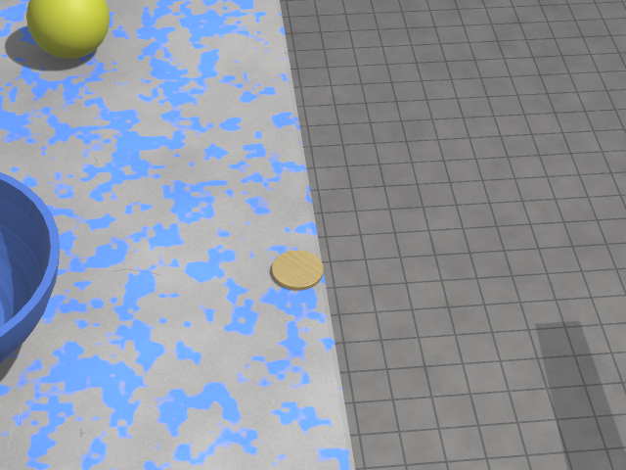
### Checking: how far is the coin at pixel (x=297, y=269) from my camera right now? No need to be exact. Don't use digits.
Forty-six centimetres

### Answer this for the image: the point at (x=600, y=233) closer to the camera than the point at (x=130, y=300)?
No

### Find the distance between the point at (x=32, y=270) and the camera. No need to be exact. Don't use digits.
Forty-four centimetres

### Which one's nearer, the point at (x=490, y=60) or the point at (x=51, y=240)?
The point at (x=51, y=240)

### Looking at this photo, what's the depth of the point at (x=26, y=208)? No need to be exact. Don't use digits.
Forty-four centimetres

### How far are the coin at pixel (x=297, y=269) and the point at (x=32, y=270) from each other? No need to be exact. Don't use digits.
Ten centimetres

